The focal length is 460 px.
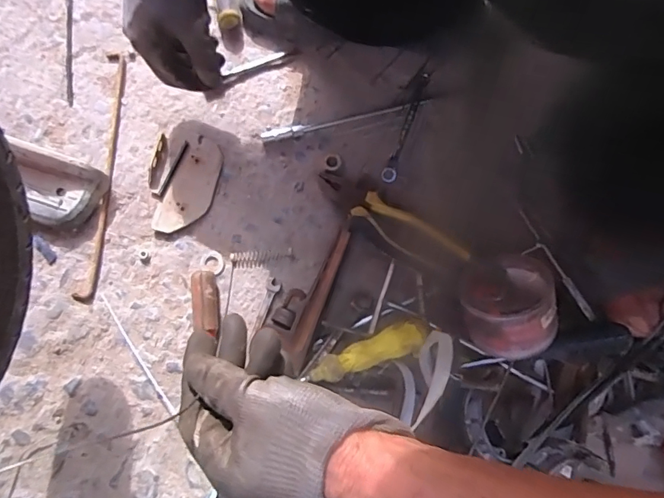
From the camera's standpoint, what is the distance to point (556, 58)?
574 millimetres

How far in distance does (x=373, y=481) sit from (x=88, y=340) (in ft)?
1.31

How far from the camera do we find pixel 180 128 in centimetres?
54.2

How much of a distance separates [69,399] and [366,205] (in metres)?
0.38

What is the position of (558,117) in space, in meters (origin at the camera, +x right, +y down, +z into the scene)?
(0.268, -0.157, 0.579)

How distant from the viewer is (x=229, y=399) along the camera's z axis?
25.1 cm

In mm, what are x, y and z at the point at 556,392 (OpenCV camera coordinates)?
(225, 145, 486)

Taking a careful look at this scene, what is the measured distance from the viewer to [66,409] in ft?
1.56

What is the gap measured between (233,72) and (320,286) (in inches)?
11.25

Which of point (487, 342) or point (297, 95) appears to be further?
point (297, 95)

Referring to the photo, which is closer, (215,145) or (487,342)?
(487,342)

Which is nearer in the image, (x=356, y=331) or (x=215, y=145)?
(x=356, y=331)

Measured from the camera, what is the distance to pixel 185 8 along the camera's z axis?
40.6cm

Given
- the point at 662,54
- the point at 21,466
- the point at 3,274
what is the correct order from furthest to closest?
the point at 662,54, the point at 21,466, the point at 3,274

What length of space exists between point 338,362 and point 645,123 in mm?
434

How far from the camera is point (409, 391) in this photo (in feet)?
1.52

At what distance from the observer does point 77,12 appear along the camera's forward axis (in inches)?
22.27

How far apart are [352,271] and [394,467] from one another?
0.31 meters

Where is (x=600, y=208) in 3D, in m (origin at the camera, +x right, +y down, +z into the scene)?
(0.306, -0.046, 0.559)

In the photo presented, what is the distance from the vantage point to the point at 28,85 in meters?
0.54

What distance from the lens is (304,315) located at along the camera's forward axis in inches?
19.10

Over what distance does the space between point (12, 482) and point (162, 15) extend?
492 mm

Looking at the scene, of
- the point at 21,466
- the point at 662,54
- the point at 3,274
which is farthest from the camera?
the point at 662,54
